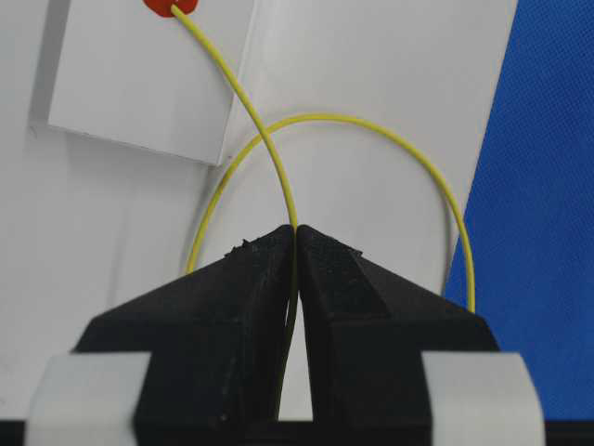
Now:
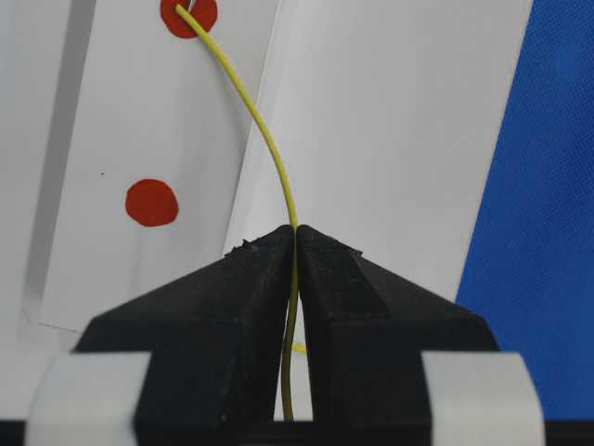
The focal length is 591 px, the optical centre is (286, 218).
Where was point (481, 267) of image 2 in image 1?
[511, 97]
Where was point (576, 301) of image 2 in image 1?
out of view
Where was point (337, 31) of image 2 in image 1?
out of view
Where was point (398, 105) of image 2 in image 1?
out of view
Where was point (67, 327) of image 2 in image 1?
[77, 130]
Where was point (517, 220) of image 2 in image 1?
[548, 47]
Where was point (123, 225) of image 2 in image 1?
[139, 16]
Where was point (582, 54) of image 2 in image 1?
out of view
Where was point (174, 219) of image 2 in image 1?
[192, 11]
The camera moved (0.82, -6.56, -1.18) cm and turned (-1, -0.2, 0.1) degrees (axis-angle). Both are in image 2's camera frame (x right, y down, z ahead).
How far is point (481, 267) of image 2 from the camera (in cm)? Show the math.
In image 1: (511, 97)
Lens distortion: small
Without the rotation = (511, 97) rotated by (1, 0.2, -0.1) degrees = (514, 86)
Disparity in y = 86 - 267 = -181 px
Pixels from centre = 86 - 218 = -132 px
Depth = (focal length × move down - pixels from centre × move ahead) / disparity = (591 × (-6.56) - (-132) × (-1.18)) / (-181) = (-3876.96 - 155.76) / (-181) = -4032.72 / (-181) = 22.3 cm
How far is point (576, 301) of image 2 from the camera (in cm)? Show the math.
In image 1: out of view, so can't triangulate
Estimated depth ≈ 22.7 cm
